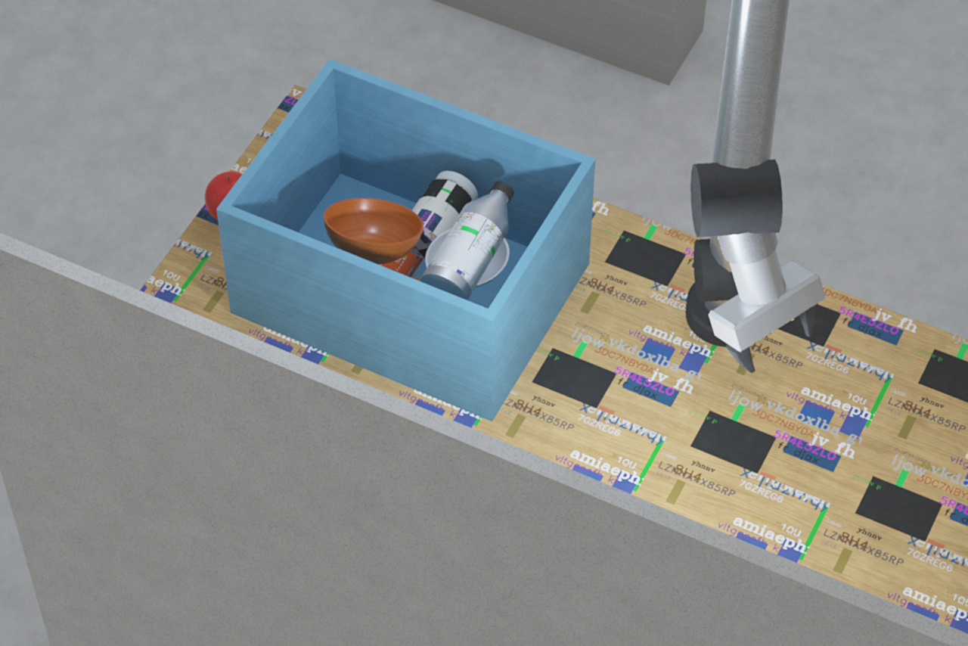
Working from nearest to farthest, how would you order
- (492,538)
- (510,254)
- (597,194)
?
(492,538) < (510,254) < (597,194)

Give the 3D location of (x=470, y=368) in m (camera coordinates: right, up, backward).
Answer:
(-0.018, -0.058, -3.077)

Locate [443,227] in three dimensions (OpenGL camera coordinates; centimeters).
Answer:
(-5.4, 12.8, -319.7)

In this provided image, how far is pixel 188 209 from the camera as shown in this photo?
14.571ft

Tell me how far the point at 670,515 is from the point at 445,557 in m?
0.358

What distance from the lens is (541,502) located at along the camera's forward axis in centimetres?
254.2

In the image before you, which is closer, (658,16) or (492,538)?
(492,538)

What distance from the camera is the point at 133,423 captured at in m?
2.843

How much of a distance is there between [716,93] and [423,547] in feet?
6.825

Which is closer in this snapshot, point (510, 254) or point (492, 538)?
point (492, 538)

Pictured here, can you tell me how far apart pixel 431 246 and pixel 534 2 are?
1.556 meters

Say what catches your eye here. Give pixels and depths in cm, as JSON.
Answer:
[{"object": "jar", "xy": [442, 206], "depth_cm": 320.7}]

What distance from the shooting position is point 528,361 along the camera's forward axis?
10.512 ft

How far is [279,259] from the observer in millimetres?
3101

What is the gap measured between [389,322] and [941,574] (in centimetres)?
77.3

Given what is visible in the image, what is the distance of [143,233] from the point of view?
4.406 meters

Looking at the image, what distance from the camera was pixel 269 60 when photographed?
467.4cm

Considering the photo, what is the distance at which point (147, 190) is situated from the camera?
4.469m
